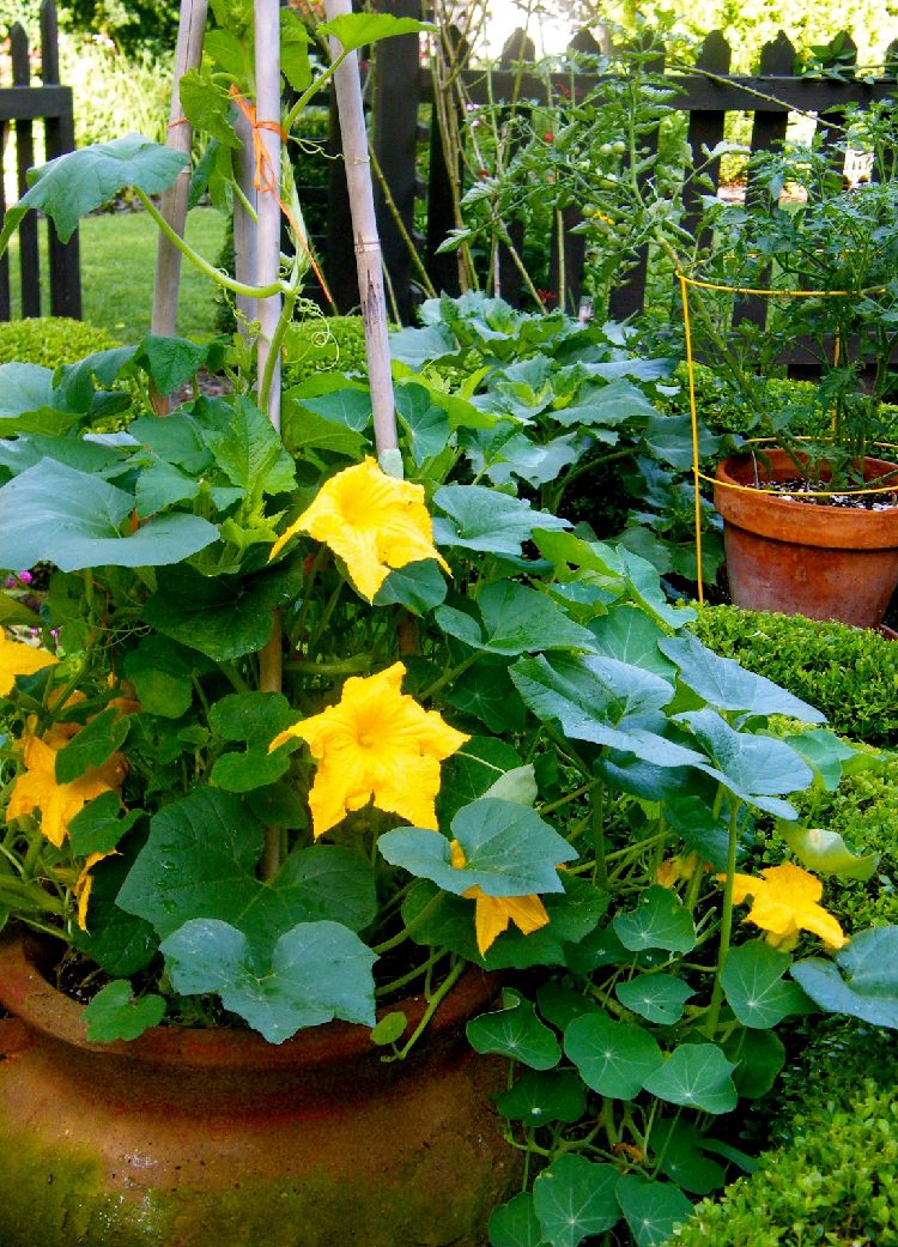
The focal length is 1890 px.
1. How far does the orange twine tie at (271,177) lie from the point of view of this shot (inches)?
75.9
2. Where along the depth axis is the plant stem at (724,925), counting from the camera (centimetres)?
195.2
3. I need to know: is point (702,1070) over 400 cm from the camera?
Nope.
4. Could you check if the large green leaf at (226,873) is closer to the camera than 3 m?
Yep.
